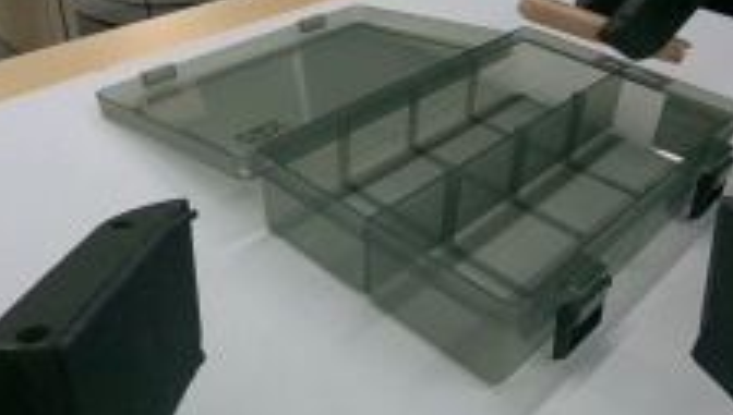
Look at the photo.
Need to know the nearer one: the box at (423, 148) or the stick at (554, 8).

The stick.

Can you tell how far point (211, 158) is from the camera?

332 mm.

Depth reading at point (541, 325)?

240 mm.

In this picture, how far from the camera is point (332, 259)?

286 mm.

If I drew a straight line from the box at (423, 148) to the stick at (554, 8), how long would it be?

122 mm.

